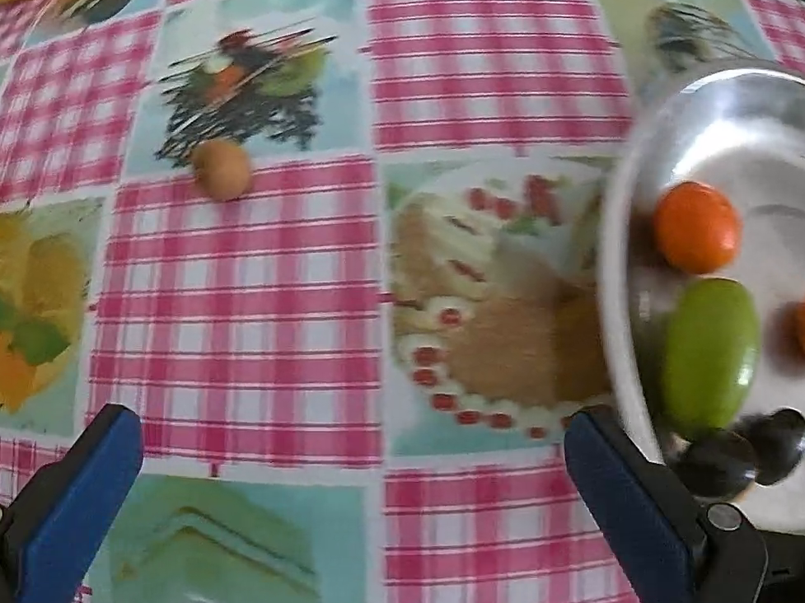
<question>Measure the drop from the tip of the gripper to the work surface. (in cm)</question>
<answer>Around 4.1 cm</answer>
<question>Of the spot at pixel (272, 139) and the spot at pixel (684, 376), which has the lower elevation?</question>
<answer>The spot at pixel (272, 139)</answer>
